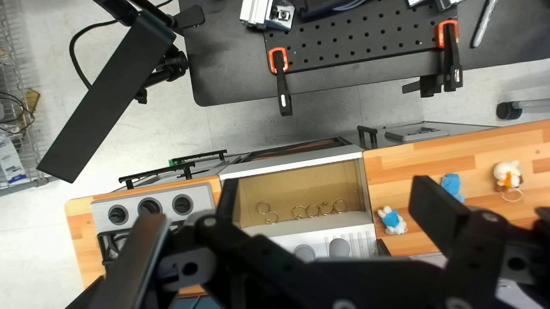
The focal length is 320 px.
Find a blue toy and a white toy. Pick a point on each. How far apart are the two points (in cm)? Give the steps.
Blue toy: at (451, 179), depth ≈ 66.9 cm
White toy: at (396, 225), depth ≈ 68.4 cm
Offset across the image ≈ 15.1 cm
Depth offset = 68.4 − 66.9 = 1.5 cm
Total distance = √(offset across the image² + depth offset²) = √(15.1² + 1.5²) = 15.2 cm
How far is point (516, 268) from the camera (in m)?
0.12
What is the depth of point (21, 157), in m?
1.42
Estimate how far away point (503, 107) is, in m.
1.19
